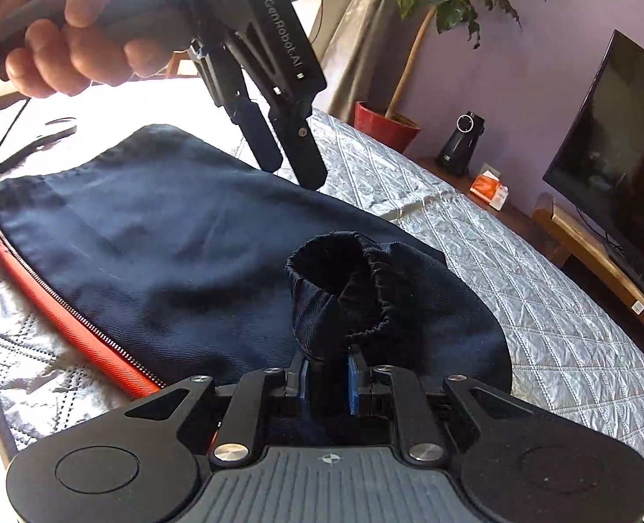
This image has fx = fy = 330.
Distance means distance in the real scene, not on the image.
d(pixel (x=217, y=43), pixel (x=244, y=321))	16.5 cm
farther target (pixel (x=506, y=116), pixel (x=359, y=226))	pixel (x=506, y=116)
farther item, pixel (x=462, y=258) vs pixel (x=325, y=24)	pixel (x=325, y=24)
closer one (pixel (x=203, y=26), pixel (x=244, y=321))	pixel (x=203, y=26)
depth reading for pixel (x=217, y=43)	14.5 cm
3D distance between pixel (x=203, y=26) and pixel (x=359, y=226)	22.7 cm
